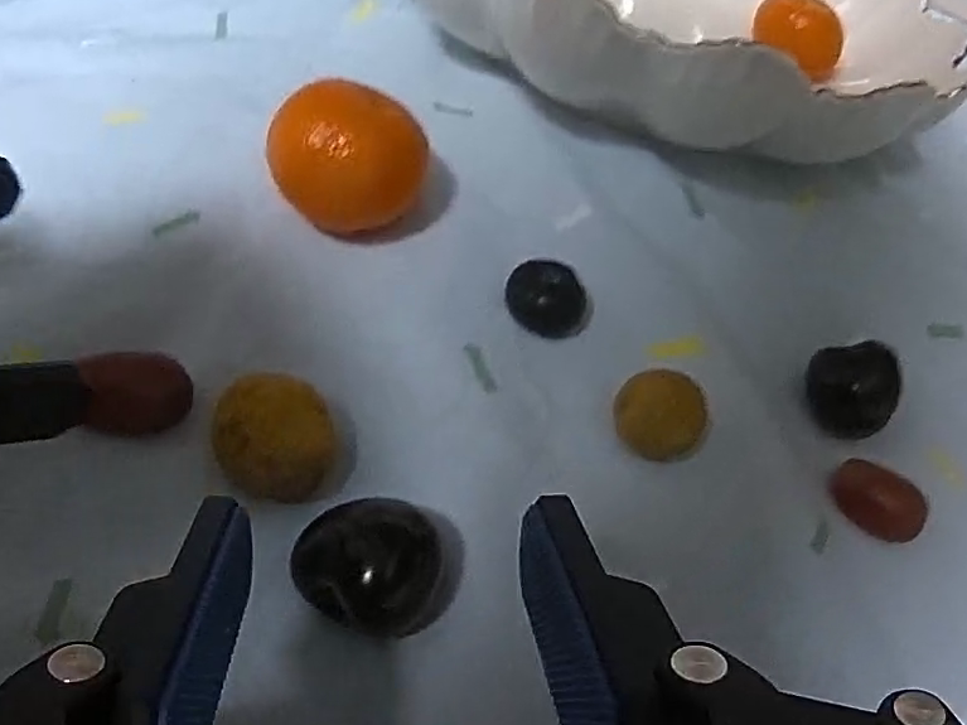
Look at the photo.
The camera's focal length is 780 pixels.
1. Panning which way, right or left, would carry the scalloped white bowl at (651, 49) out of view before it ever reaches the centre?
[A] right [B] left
B
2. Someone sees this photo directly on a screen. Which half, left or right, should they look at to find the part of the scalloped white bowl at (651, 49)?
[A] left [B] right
B
